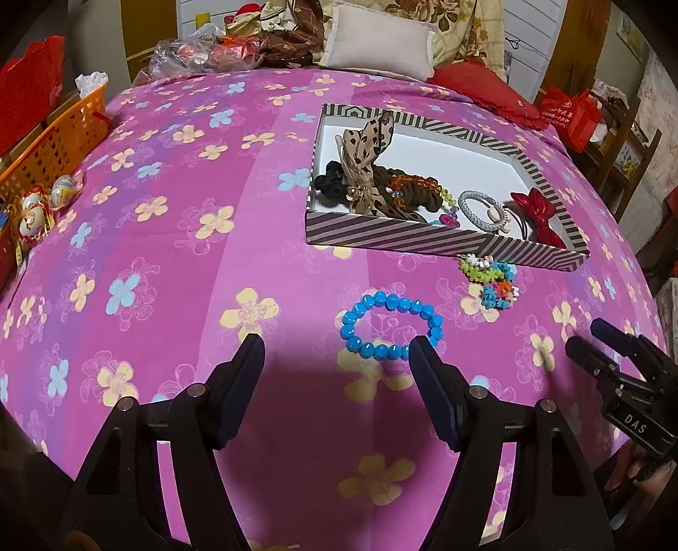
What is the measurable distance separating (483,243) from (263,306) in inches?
7.20

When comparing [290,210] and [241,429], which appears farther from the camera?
[290,210]

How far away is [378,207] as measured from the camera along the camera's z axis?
21.2 cm

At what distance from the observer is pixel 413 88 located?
1.458 ft

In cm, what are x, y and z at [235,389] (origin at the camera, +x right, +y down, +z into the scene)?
(-3.4, 3.8, 7.9)

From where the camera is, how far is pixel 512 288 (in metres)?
0.193

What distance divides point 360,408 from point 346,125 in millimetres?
343

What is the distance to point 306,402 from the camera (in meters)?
0.144

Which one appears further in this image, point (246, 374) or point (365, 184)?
point (365, 184)

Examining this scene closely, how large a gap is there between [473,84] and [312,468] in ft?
3.108

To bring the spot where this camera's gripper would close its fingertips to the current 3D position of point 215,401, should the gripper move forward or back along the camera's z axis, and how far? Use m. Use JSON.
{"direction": "back", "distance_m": 0.060}

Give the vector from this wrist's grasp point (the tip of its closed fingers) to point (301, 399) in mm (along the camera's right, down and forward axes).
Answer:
(-20, 39, 15)

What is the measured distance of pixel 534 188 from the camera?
0.264 meters

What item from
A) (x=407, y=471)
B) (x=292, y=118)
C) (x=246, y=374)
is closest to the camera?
(x=246, y=374)

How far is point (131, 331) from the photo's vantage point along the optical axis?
15.1 centimetres

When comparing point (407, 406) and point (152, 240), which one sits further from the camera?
point (152, 240)

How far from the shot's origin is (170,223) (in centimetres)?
21.0

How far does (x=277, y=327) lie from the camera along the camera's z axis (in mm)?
169

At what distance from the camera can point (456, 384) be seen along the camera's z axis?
7.9 centimetres

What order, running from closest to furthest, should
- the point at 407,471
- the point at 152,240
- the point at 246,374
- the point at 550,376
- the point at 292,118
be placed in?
the point at 246,374 → the point at 407,471 → the point at 550,376 → the point at 152,240 → the point at 292,118

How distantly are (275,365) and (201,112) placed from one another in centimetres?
45.2

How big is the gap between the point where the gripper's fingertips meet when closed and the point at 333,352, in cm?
3.5

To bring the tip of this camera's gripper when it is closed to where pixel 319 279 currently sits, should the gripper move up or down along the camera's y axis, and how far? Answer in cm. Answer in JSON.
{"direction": "up", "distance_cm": 3.4}

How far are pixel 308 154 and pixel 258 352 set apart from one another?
9.76 inches

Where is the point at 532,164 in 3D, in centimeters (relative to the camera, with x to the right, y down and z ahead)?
(30.8, -17.8, 29.5)

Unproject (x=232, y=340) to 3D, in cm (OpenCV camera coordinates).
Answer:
(-6.9, 4.2, 16.0)

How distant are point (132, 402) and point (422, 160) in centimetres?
35.4
